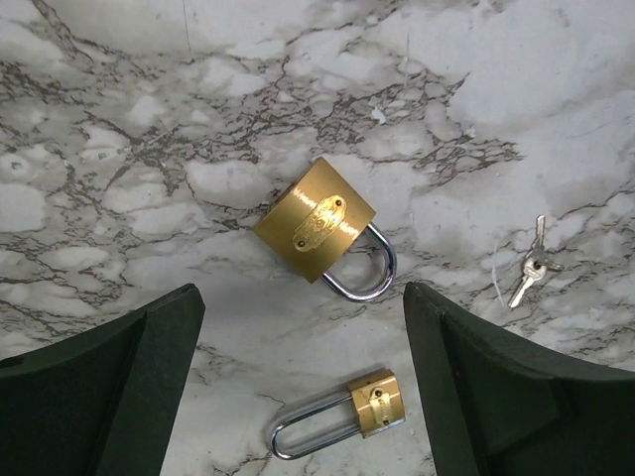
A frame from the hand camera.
how far ahead along the gripper direction is the large brass padlock
A rough figure will do. Spell it out. Four centimetres.
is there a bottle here No.
